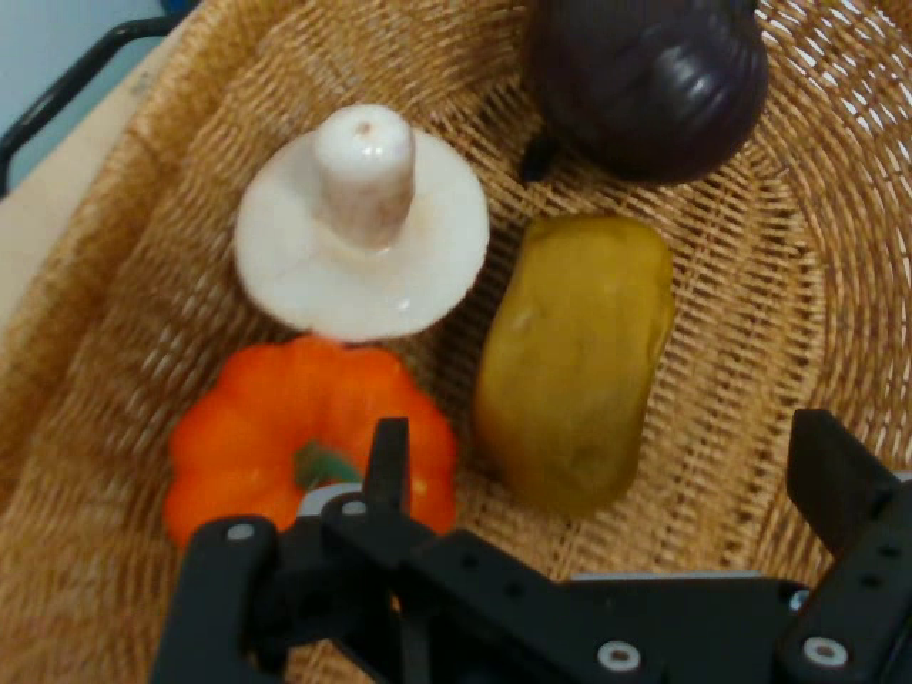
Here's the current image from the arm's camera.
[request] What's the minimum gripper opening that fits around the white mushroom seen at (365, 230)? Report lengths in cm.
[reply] It measures about 7.8 cm.
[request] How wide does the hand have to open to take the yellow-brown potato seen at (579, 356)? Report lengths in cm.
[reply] Just about 4.8 cm.
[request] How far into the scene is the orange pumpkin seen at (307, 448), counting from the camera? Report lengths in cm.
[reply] Somewhere near 22.8 cm.
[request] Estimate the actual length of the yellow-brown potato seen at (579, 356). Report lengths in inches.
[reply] About 3.6 in.
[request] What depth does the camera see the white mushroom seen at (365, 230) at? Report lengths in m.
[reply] I'd say 0.249 m.
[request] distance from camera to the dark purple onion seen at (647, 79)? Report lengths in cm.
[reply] Its depth is about 24.3 cm.
